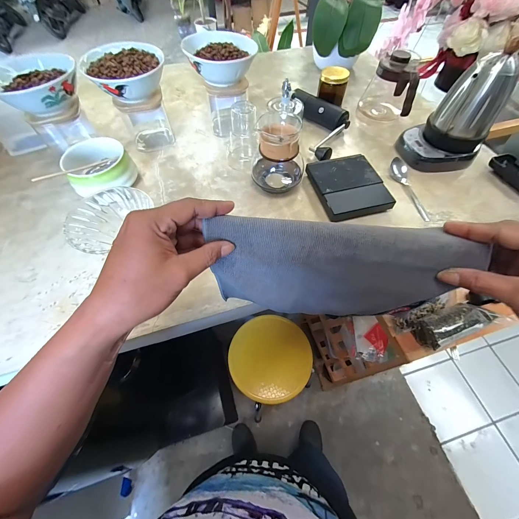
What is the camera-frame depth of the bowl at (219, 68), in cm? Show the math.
Edges: (181, 48), (258, 48)
Actual size across the view ≈ 16.8 cm
Size in the image = 258 − 181 = 77 px
Focal length ≈ 250 px
Depth = focal length × actual size ÷ size in the image = 250 × 16.8 ÷ 77 = 54.5 cm
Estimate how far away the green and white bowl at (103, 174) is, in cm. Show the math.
Edges: (61, 170), (128, 153)
Actual size across the view ≈ 14.4 cm
Size in the image = √((128 − 61)² + (170 − 153)²) = 69 px
Depth = focal length × actual size ÷ size in the image = 250 × 14.4 ÷ 69 = 52.2 cm
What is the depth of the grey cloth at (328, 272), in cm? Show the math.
Edges: (204, 239), (492, 257)
Actual size across the view ≈ 34.7 cm
Size in the image = √((492 − 204)² + (257 − 239)²) = 289 px
Depth = focal length × actual size ÷ size in the image = 250 × 34.7 ÷ 289 = 30.0 cm
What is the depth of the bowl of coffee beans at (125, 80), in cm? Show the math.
Edges: (79, 68), (163, 68)
Actual size across the view ≈ 17.1 cm
Size in the image = 163 − 79 = 84 px
Depth = focal length × actual size ÷ size in the image = 250 × 17.1 ÷ 84 = 50.9 cm
